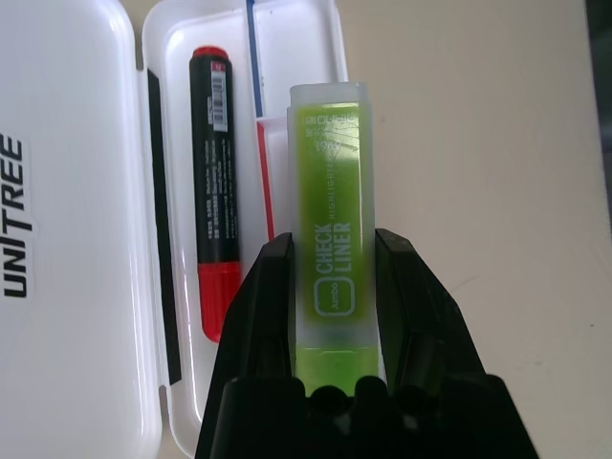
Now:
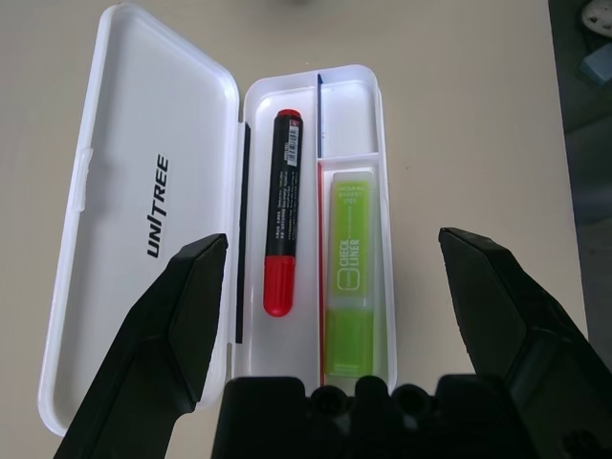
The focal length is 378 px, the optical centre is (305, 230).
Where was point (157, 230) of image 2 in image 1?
[18, 256]
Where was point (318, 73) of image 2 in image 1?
out of view
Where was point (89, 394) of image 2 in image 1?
on the gripper
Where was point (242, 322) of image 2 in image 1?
[177, 354]
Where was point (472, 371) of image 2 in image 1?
hidden
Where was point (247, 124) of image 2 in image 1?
[150, 72]
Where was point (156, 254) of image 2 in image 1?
[22, 293]
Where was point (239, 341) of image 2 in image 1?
[176, 380]
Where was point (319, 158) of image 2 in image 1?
[259, 117]
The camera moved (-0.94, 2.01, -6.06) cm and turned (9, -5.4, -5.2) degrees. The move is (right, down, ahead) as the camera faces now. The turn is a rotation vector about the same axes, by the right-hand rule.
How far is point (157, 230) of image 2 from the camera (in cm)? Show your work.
In image 1: (18, 256)
Lens distortion: small
Without the rotation = (18, 256) rotated by (-9, 5.4, 5.2) degrees = (63, 289)
Parallax in x = 63 − 157 = -94 px
Pixels from centre = 63 − 305 = -242 px
Depth = (focal length × move right − pixels from centre × move ahead) / parallax = (378 × (-0.94) − (-242) × (-6.06)) / (-94) = (-355.32 − 1466.52) / (-94) = -1821.84 / (-94) = 19.4 cm
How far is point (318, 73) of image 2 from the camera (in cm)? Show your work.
In image 1: out of view, so can't triangulate
Estimated depth ≈ 24.0 cm
